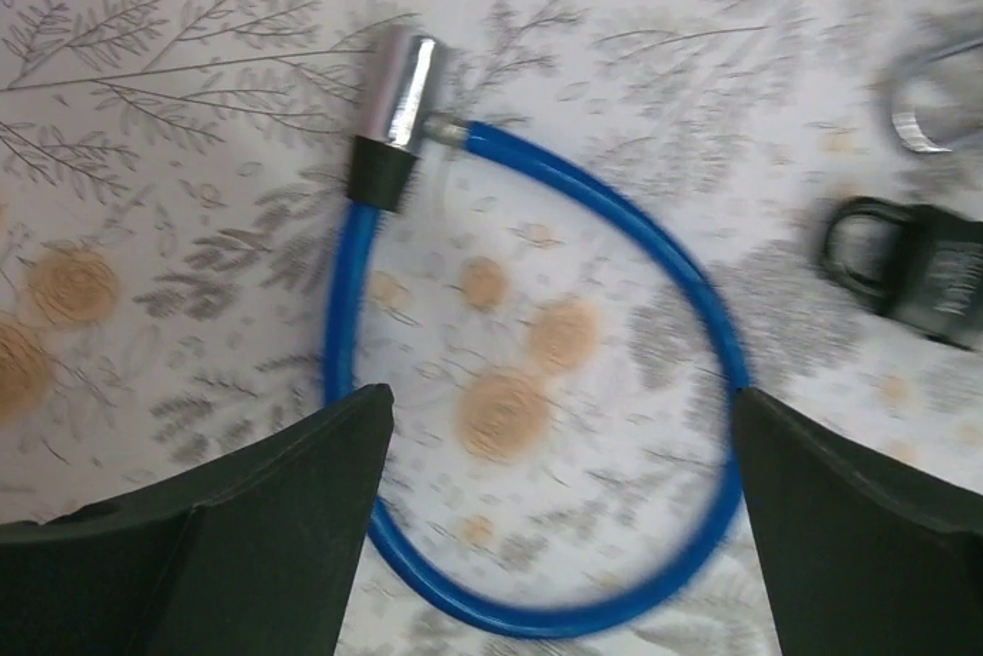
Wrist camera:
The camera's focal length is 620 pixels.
Operator: Does moving the black padlock to the image centre require increasing its x-coordinate?
Robot: no
Operator: If the camera pans left, does the black padlock leave the frame earlier or later than whatever is at the centre right now?
Robot: earlier
